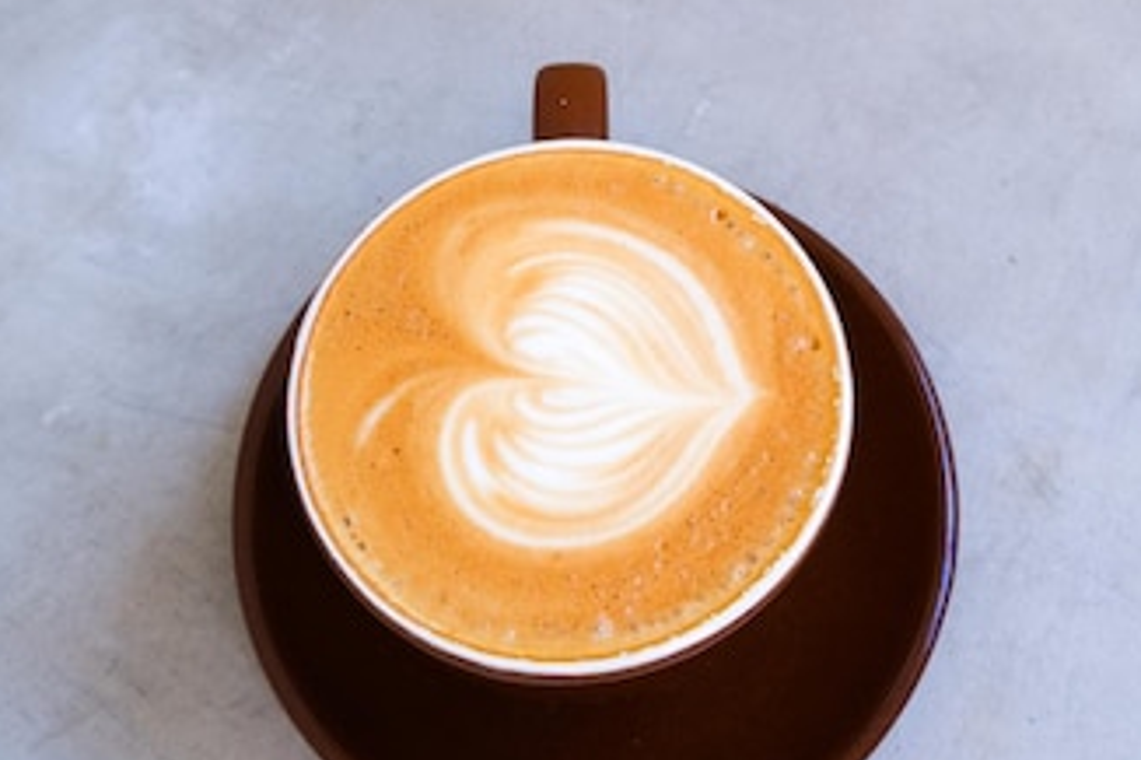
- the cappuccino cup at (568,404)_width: 10 cm
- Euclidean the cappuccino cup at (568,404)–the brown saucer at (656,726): 6 cm
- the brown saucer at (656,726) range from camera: 55 cm
